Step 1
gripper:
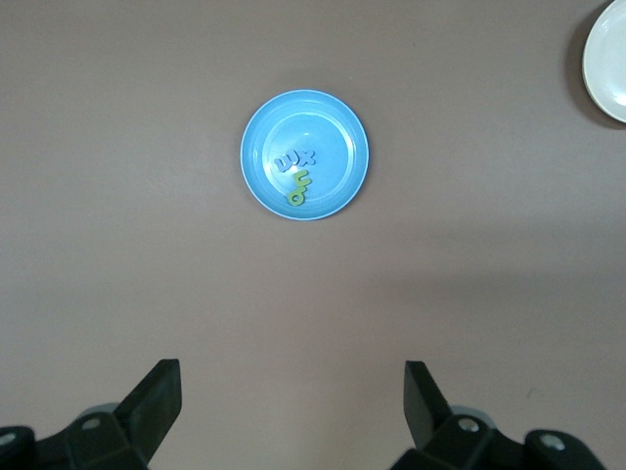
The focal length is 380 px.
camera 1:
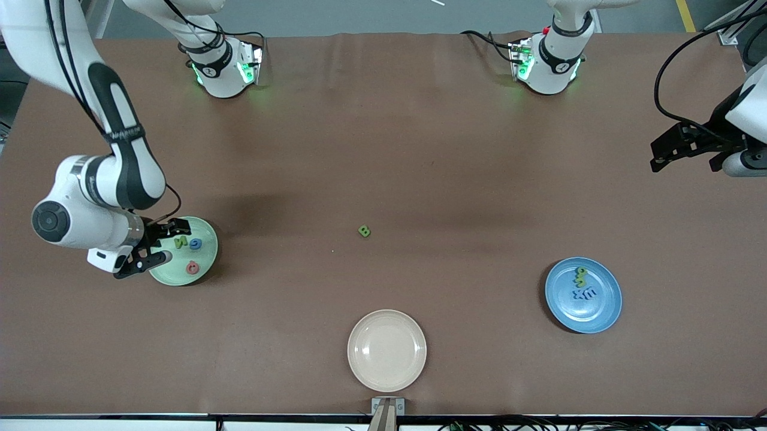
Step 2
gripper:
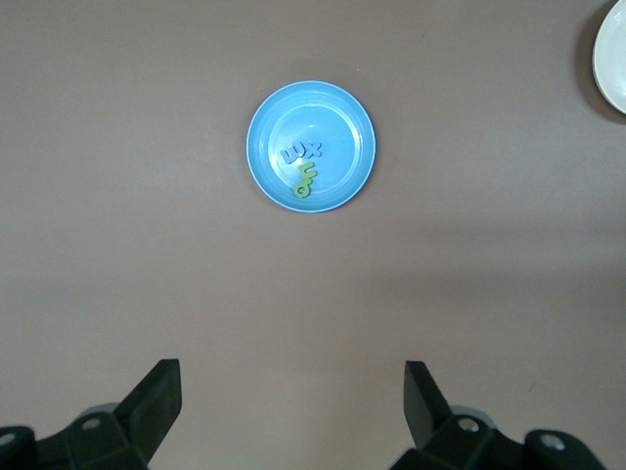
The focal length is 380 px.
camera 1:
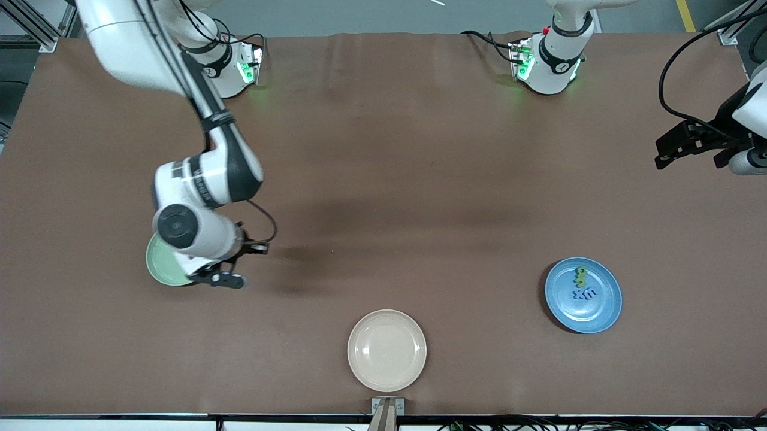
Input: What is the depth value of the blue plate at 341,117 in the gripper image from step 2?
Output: 23.1 in.
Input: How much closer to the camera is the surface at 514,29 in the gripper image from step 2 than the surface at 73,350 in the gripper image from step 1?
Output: 3.5 in.
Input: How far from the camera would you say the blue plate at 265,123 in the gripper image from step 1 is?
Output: 23.3 in.
